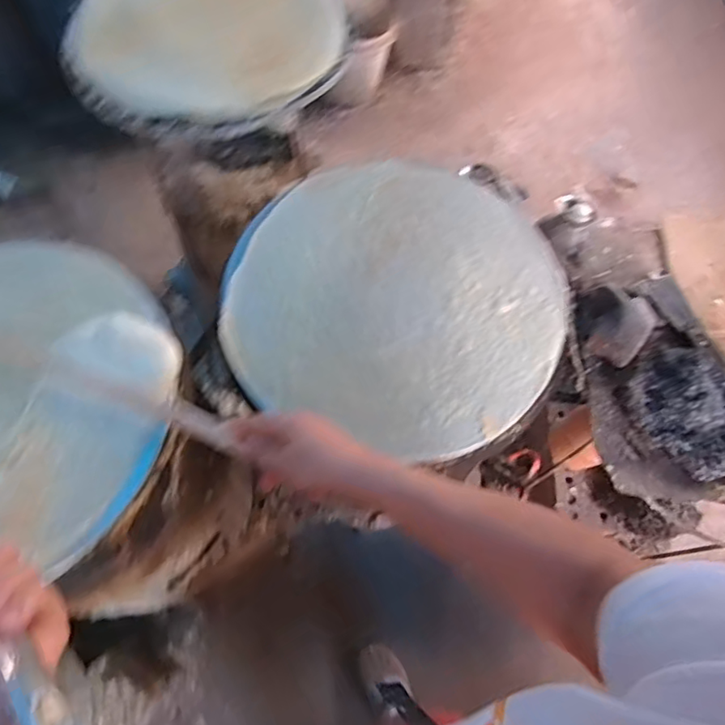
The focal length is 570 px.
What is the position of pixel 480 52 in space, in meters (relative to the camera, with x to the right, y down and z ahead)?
(0.433, -1.137, 2.107)

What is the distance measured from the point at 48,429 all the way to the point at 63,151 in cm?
164.6

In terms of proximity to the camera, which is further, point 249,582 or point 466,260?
point 249,582

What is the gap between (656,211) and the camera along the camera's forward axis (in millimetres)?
1821

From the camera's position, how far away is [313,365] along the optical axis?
59.6 centimetres

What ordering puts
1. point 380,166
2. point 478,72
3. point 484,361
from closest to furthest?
point 484,361 → point 380,166 → point 478,72

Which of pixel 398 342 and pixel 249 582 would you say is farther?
pixel 249 582

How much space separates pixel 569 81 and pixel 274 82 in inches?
62.64

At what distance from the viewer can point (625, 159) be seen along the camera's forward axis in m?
1.892

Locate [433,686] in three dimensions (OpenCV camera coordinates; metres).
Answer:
(0.151, 0.689, 1.202)

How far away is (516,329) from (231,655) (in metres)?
1.025

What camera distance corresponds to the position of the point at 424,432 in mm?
578

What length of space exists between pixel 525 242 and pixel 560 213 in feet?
2.467

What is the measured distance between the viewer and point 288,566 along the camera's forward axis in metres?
1.295

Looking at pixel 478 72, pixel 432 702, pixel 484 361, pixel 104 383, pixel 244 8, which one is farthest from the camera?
pixel 478 72

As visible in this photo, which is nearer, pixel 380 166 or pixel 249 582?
pixel 380 166

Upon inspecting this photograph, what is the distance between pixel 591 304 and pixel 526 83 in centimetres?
159.4

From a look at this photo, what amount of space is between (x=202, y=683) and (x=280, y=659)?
169 mm

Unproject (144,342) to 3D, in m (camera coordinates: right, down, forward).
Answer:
(-0.212, -0.020, 0.550)

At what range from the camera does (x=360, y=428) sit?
582 mm

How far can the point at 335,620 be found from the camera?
1.265 metres

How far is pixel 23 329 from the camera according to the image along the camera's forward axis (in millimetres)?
552

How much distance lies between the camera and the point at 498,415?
581 millimetres
